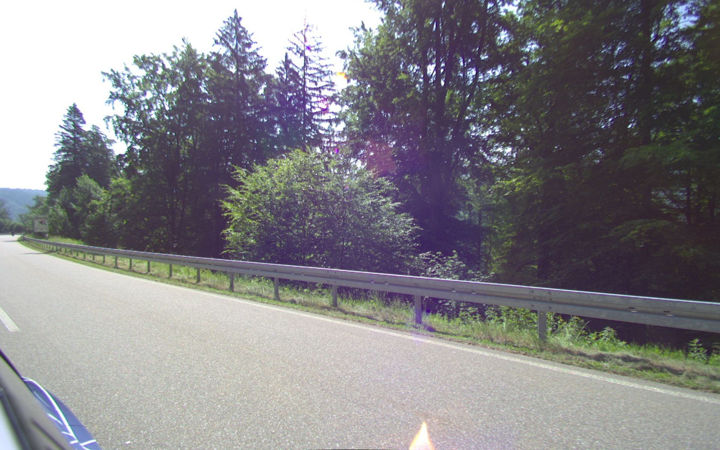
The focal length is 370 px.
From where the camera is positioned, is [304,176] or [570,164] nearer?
[570,164]

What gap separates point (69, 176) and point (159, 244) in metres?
47.9

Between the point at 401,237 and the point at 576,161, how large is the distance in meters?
7.32

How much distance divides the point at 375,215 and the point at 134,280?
30.5 ft

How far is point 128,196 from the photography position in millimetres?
43464

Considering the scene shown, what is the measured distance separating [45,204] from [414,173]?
78088 millimetres

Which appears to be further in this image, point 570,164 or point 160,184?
point 160,184

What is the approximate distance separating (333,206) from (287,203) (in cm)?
248

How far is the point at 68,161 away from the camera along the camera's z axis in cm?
7695

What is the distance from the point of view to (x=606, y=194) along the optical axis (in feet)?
38.6

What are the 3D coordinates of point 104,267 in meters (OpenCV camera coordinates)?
(-11.20, 1.92, 16.77)

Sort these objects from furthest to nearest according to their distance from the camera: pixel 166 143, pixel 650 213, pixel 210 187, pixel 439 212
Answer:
1. pixel 166 143
2. pixel 210 187
3. pixel 439 212
4. pixel 650 213

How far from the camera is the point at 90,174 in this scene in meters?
76.4

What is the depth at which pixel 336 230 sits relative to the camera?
16569mm

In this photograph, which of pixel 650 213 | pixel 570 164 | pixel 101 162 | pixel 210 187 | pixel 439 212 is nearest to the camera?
pixel 650 213

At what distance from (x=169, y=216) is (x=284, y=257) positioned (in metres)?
31.3

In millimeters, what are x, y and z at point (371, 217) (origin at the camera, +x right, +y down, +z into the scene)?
(766, -264, 16552)

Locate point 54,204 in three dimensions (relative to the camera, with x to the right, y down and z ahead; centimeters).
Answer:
(-5602, -356, 7002)

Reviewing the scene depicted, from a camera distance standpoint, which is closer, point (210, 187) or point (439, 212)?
point (439, 212)

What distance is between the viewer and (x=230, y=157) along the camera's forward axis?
140ft

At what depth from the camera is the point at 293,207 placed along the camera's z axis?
15.5 metres

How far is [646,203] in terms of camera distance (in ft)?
45.3

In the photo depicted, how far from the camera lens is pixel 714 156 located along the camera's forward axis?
972cm
